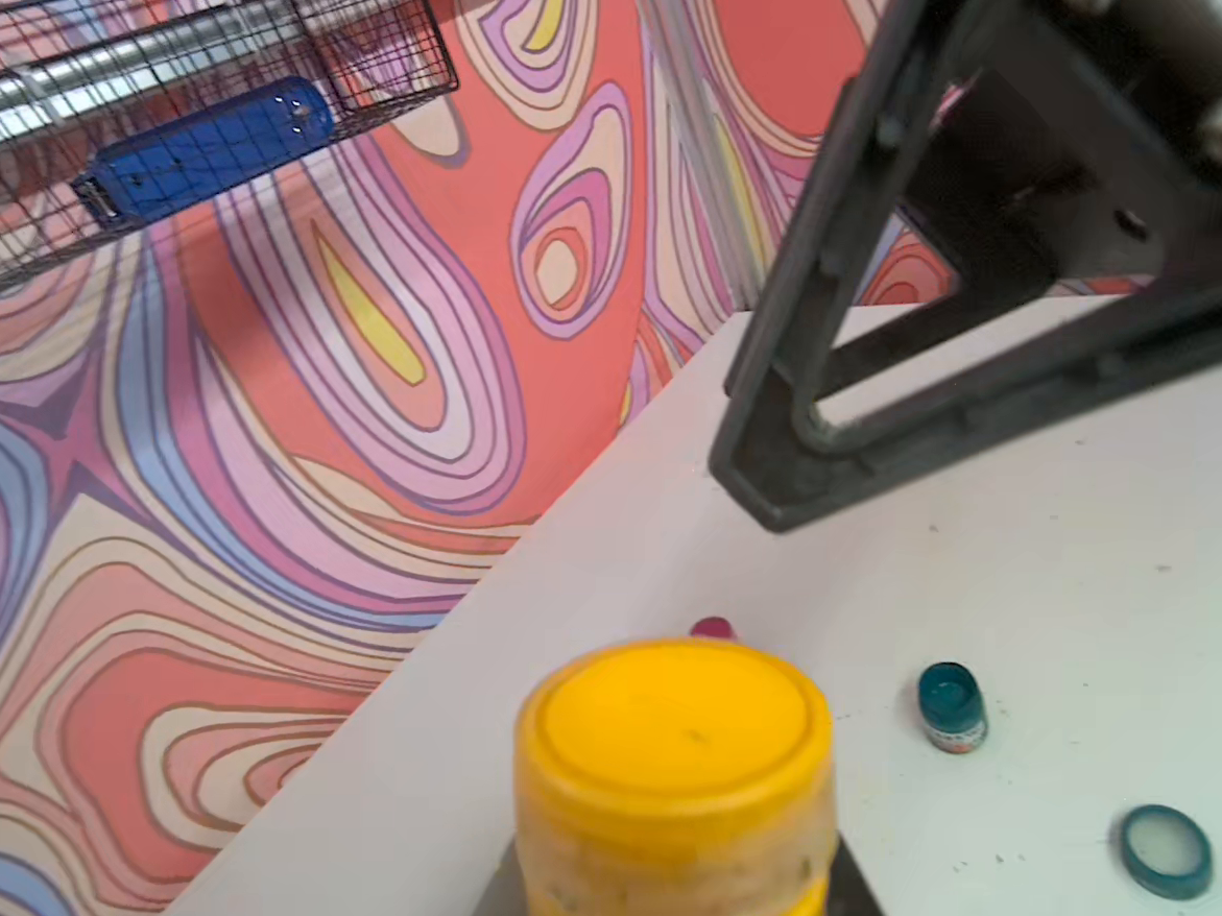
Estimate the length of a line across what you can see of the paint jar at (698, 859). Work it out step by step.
True size ≈ 2.9 cm
Edge pixels: (521, 865), (832, 855)
Size in pixels = √((832 − 521)² + (865 − 855)²) = 311 px
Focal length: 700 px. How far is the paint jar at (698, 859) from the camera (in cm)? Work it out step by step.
Distance = focal length × true size / size in pixels = 700 × 2.9 / 311 = 6.5 cm
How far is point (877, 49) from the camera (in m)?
0.08
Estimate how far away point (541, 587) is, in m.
0.62
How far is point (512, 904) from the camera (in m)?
0.07
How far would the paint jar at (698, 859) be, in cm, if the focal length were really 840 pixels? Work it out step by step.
Distance = focal length × true size / size in pixels = 840 × 2.9 / 311 = 7.8 cm
